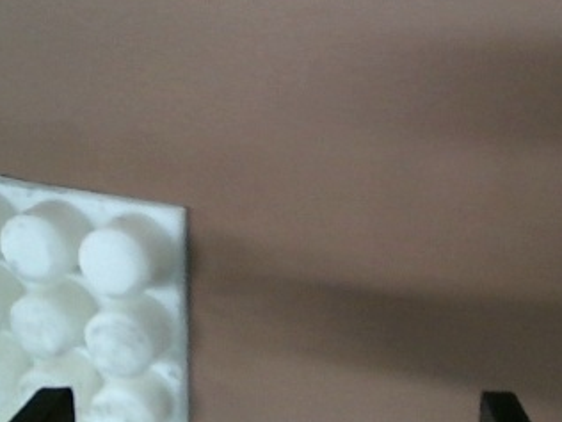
Query: Nearer to camera: the surface at <354, 22>, or the surface at <120, 314>?
Result: The surface at <354, 22> and the surface at <120, 314> differ in depth, and the closer of them is the surface at <354, 22>.
Query: distance camera the surface at <269, 303>
(Unit: cm) Round it.
Result: Seen from the camera, the surface at <269, 303> lies at a depth of 25 centimeters.
Query: What distance is the surface at <527, 319> from the camera at, in cm? Round it.
Result: The photo places the surface at <527, 319> at a depth of 22 centimeters.
